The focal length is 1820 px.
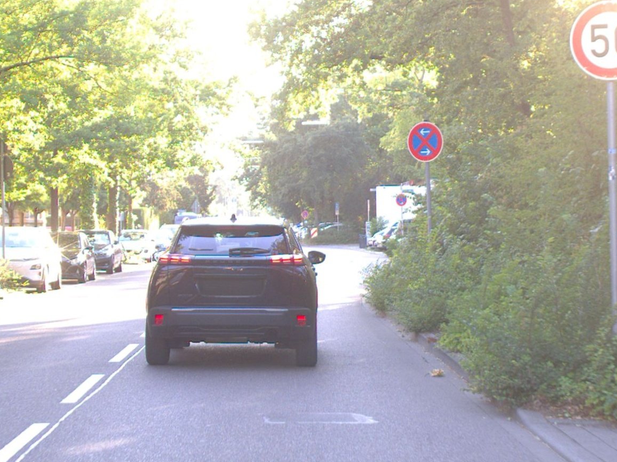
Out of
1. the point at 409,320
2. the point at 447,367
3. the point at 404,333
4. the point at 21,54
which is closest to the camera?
the point at 447,367

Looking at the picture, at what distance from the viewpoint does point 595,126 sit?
2037 centimetres

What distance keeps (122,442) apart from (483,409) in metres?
3.56

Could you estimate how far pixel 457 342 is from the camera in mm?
20320

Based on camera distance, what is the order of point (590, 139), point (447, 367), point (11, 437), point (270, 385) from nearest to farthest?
point (11, 437) → point (270, 385) → point (447, 367) → point (590, 139)

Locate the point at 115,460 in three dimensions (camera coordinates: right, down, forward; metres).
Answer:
(-1.19, 1.41, 11.23)

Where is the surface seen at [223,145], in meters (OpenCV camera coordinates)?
(-3.68, -3.67, 78.79)

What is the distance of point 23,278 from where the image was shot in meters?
41.1

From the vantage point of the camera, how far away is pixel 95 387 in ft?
53.4

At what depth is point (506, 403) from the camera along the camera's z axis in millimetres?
15087

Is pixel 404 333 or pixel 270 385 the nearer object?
pixel 270 385

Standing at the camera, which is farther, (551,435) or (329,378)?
(329,378)

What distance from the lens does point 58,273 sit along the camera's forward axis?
4253 centimetres

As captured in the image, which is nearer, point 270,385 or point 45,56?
point 270,385

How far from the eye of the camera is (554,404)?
13720mm

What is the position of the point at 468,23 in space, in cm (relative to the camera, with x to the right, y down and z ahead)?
(290, -374, 3311)

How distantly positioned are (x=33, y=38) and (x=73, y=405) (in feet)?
79.9

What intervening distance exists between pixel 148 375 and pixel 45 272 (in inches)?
986

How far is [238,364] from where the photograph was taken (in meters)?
18.9

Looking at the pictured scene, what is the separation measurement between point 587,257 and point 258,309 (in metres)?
3.22

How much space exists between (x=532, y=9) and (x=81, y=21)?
10751mm

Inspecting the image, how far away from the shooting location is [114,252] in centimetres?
6105

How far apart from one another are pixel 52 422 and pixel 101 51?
25048 mm
